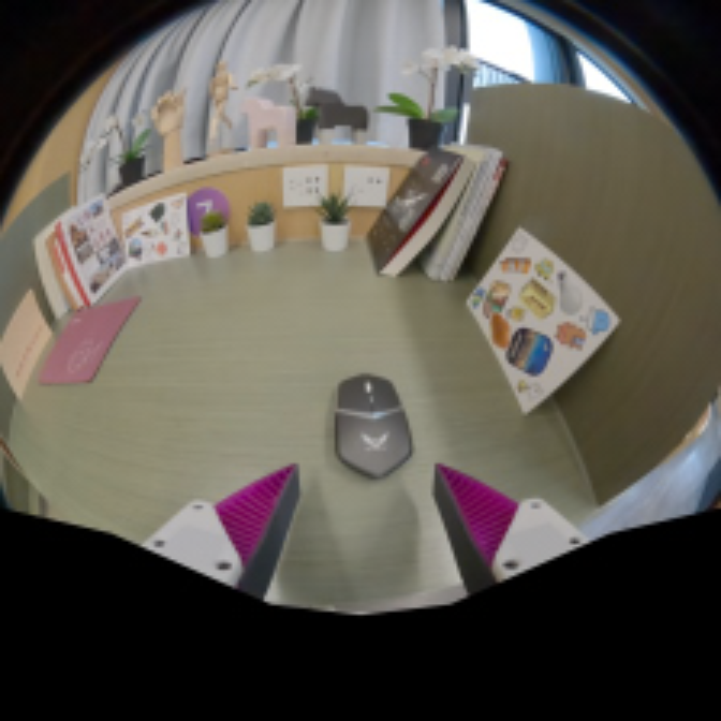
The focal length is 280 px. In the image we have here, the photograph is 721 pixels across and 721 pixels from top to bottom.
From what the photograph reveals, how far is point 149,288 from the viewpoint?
16.66 inches

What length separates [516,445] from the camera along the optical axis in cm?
24.3

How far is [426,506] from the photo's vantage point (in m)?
0.20

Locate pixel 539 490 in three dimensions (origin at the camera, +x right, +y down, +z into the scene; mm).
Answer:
(170, 125, 206)

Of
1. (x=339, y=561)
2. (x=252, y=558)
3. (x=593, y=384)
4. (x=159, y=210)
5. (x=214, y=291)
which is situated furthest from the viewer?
(x=159, y=210)

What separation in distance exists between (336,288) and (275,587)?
391 millimetres

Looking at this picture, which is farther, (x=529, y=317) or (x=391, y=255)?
(x=391, y=255)

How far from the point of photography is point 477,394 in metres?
0.29

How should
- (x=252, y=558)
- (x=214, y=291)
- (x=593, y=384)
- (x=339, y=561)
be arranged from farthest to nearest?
(x=214, y=291) > (x=593, y=384) > (x=339, y=561) > (x=252, y=558)

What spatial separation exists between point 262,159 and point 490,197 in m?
0.42

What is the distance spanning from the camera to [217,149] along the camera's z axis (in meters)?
0.50

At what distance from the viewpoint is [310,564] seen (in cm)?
16.3

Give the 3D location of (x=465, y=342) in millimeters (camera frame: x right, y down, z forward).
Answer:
(135, -22, 348)

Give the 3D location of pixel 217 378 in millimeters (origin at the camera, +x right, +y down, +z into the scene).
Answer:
(-159, 21, 283)

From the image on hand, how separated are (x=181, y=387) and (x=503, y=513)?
12.48 inches

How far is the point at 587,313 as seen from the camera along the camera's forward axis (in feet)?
0.70

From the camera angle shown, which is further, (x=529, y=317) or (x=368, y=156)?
(x=368, y=156)

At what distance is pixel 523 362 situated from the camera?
0.952ft

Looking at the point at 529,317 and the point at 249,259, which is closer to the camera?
the point at 529,317

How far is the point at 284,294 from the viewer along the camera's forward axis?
0.40 m

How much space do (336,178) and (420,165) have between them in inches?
6.49

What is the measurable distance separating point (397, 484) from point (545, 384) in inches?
7.38

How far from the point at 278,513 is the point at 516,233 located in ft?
1.37
